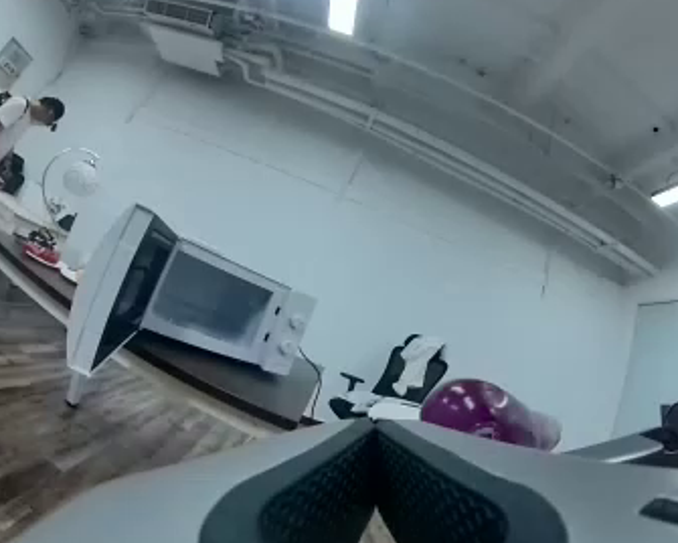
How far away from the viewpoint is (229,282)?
87.5 centimetres

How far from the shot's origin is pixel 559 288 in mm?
2970

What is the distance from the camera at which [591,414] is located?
2698mm

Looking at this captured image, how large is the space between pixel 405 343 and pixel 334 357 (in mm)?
667

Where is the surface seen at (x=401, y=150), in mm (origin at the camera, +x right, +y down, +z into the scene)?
(653, -1296, 3087)

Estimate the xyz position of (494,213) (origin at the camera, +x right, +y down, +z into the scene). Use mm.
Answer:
(1706, -639, 3061)

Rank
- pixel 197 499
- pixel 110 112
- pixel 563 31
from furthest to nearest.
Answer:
pixel 110 112
pixel 563 31
pixel 197 499

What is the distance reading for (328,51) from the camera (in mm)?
2610

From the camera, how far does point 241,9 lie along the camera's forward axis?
2086 mm

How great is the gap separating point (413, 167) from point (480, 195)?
32.07 inches

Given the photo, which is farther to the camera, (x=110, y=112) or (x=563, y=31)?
(x=110, y=112)

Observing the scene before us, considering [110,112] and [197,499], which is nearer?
[197,499]

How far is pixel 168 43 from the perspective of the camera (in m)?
2.62

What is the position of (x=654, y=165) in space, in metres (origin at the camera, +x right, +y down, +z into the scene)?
(3.365, -1.152, 2.177)

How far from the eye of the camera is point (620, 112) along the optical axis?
6.807ft

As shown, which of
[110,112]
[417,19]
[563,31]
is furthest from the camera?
[110,112]

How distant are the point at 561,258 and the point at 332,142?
9.655ft

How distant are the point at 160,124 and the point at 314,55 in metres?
1.80

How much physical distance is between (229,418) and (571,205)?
370.6 cm

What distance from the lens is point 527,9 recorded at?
1738 millimetres

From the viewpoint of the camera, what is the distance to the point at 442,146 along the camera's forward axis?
8.272 feet

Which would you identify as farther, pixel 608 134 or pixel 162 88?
pixel 162 88

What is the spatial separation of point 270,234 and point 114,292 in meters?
2.58
